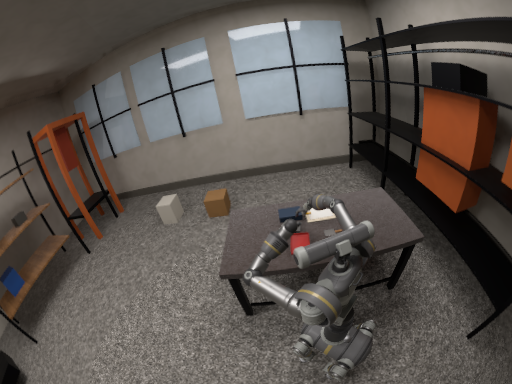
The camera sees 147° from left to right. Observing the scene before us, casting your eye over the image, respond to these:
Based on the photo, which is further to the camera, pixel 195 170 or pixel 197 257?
pixel 195 170

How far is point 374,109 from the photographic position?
11.445ft

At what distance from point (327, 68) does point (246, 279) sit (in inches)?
168.01

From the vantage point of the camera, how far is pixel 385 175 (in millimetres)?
2648

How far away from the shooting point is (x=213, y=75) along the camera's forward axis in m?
3.642

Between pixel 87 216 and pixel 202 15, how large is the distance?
4.874 m

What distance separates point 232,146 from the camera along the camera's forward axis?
4447 mm

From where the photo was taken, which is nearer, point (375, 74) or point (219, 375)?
point (219, 375)

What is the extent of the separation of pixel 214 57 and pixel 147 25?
170.8 cm

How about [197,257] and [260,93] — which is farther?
[260,93]

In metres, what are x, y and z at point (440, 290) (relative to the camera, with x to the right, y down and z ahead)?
(2.070, 1.105, 1.361)

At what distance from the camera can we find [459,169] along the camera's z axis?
1.143 metres

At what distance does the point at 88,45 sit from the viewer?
220.5cm

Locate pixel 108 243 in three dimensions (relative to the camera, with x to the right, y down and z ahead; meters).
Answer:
(-3.065, 1.070, 3.277)

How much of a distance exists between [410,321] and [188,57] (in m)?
5.479

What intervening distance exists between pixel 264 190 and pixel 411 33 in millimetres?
3655

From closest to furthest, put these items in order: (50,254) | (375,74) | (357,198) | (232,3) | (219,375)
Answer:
(219,375)
(357,198)
(50,254)
(232,3)
(375,74)

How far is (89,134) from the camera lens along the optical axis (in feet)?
10.962

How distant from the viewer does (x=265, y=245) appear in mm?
911

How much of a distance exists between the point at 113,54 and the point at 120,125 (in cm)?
189.0

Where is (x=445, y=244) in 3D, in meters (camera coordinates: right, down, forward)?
(2.627, 0.728, 1.818)

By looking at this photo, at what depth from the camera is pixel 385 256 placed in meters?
2.048

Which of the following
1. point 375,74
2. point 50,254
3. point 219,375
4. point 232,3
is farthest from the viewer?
point 375,74
